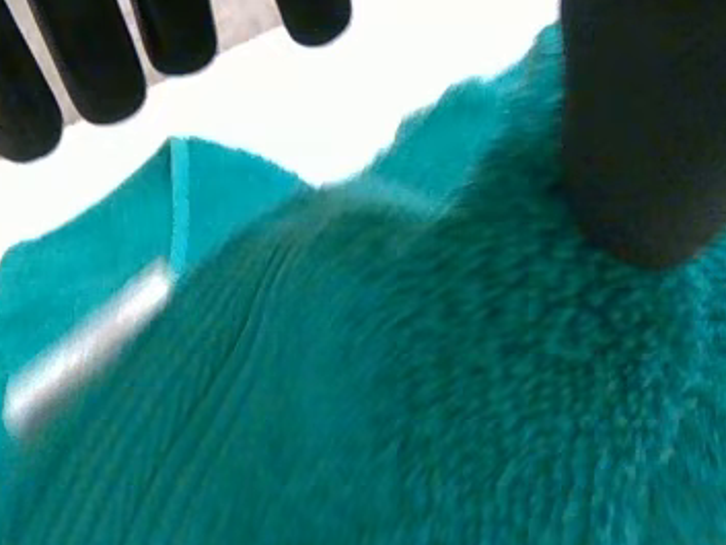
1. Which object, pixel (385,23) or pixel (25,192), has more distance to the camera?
pixel (385,23)
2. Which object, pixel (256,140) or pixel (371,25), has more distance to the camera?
pixel (371,25)
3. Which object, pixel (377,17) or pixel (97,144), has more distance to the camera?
pixel (377,17)
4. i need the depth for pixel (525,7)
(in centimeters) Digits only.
53.1
